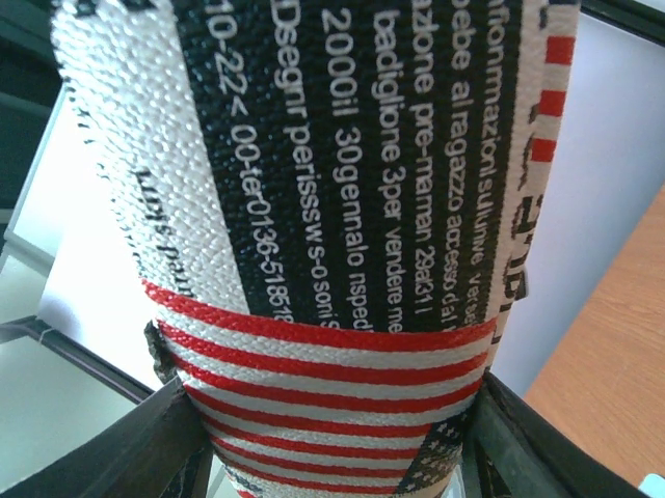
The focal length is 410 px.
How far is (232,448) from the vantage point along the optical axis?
3.12 inches

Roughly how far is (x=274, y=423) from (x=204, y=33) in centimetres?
6.2

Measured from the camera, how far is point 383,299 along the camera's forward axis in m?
0.06

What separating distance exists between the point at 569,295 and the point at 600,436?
0.998 ft

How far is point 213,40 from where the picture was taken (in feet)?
0.15

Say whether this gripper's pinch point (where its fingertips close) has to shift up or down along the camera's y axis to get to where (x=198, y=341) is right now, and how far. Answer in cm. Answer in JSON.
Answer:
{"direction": "up", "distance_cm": 1.7}

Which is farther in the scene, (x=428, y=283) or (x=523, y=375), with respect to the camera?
(x=523, y=375)

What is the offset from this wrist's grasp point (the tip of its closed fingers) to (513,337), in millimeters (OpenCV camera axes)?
(323, 130, 627)

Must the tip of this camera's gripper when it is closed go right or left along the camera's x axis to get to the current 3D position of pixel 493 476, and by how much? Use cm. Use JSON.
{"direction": "right", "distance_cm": 2.8}

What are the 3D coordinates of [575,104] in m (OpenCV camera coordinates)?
(0.404, -0.238, 0.669)

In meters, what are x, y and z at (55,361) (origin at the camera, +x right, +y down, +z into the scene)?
(-0.631, 0.262, 0.917)

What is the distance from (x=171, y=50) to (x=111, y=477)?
0.06 meters

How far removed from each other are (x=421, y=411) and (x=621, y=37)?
81.8 centimetres

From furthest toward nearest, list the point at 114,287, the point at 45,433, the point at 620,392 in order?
the point at 45,433
the point at 114,287
the point at 620,392

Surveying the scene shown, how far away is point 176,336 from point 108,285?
0.91 m

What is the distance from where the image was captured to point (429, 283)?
0.06m

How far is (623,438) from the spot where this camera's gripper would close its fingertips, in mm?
467

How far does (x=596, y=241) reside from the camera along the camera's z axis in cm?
68.3

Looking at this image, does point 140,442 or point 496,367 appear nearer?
point 140,442

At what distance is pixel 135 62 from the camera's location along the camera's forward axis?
0.155 feet

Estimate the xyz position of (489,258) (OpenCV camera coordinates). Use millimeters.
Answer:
(24, 2, 61)

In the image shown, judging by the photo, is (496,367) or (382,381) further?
(496,367)

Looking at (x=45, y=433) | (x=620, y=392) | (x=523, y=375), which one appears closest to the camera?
(x=620, y=392)

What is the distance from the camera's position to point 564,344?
613mm

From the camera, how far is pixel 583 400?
19.85 inches

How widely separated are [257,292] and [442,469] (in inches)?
2.20

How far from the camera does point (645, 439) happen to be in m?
0.39
